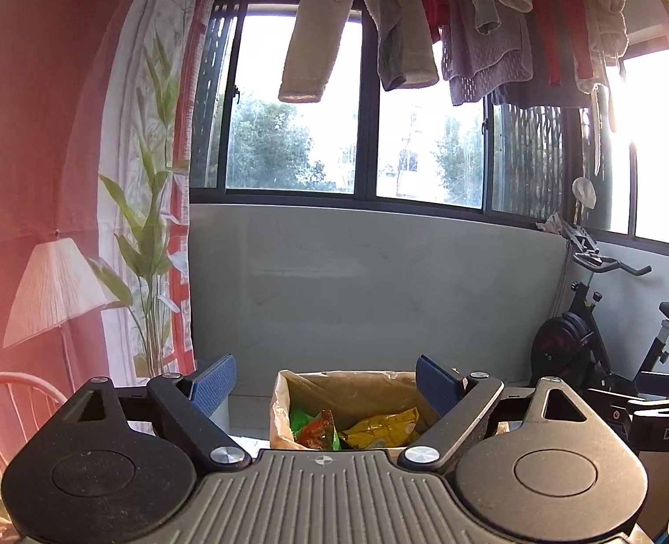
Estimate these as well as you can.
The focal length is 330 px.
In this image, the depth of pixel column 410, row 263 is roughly 1.6m.
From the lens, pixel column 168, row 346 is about 0.7m away.
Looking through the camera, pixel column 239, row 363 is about 1.6m away.
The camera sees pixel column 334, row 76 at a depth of 1.5m.
